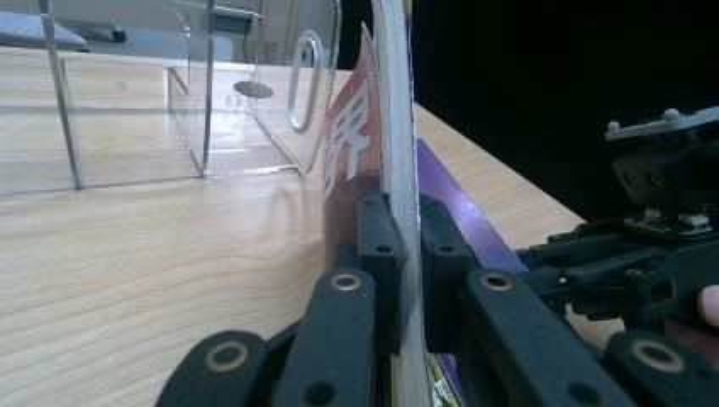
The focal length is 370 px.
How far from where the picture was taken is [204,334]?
18.4cm

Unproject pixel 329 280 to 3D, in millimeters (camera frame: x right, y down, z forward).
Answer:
(-5, 15, 70)

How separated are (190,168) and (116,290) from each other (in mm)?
122

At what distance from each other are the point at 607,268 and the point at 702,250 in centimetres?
3.9

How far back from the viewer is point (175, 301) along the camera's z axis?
0.194m

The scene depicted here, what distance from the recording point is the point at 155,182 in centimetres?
26.3

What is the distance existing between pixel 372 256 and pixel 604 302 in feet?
0.457

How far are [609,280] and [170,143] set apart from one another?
0.318 metres

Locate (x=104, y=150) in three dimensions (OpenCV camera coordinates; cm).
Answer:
(-19.3, -4.0, 27.7)

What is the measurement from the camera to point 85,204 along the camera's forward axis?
0.229 meters

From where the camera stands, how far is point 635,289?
0.148 metres

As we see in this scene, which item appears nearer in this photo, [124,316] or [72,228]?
[124,316]

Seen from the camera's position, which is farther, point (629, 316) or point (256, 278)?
point (256, 278)

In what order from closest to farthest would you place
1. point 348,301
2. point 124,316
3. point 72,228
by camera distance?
point 348,301
point 124,316
point 72,228

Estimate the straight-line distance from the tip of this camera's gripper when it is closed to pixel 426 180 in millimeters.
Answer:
101

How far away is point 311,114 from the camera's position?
0.292 m

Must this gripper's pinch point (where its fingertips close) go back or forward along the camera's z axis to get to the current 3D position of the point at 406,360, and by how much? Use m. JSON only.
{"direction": "back", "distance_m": 0.035}

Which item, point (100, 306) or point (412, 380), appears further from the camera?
point (100, 306)

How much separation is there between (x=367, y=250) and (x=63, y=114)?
0.222 m

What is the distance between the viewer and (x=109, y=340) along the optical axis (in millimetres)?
170

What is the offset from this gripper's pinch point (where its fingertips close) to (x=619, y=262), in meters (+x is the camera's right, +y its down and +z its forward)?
(0.108, 0.020, 0.052)

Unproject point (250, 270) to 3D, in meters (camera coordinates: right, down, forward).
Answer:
(-0.066, 0.041, 0.224)

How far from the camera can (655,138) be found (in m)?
0.199

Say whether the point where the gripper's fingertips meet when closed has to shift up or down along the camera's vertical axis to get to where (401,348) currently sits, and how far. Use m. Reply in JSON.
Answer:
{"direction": "down", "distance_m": 0.025}

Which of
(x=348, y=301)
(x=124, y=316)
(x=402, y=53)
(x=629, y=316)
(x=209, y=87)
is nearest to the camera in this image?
(x=348, y=301)

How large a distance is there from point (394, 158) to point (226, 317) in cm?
15.1

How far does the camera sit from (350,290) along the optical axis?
67mm
